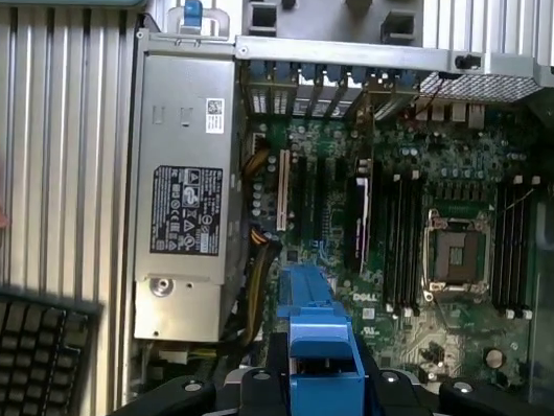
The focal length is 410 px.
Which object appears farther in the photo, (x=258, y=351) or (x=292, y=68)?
(x=258, y=351)

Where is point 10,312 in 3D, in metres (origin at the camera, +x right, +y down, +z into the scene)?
(-0.282, 0.111, 0.434)

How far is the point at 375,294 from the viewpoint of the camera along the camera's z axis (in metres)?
0.453

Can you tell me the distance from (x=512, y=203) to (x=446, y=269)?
4.14 inches

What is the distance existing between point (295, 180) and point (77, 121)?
25.7 centimetres

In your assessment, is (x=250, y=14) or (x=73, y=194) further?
(x=73, y=194)

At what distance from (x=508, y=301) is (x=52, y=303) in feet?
1.674

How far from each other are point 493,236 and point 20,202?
539 mm

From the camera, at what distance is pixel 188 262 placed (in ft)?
0.994

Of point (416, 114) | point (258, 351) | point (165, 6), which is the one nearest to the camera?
point (258, 351)

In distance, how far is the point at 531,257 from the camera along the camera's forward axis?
1.493 ft

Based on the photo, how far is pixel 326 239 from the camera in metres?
0.453

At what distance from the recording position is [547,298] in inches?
17.02

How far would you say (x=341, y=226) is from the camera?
17.89 inches

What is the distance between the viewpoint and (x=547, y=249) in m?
0.441

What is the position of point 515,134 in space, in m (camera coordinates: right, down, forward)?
(0.270, -0.083, 0.459)

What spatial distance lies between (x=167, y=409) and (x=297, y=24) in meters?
0.455

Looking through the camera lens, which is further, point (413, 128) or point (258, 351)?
point (413, 128)

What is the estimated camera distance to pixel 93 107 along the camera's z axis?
47.3 cm

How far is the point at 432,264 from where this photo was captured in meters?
0.453

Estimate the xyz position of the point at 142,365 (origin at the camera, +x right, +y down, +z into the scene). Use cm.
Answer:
(-10.7, 12.5, 32.4)

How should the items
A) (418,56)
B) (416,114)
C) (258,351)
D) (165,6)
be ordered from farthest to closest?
(165,6), (416,114), (258,351), (418,56)

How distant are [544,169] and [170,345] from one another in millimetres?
431
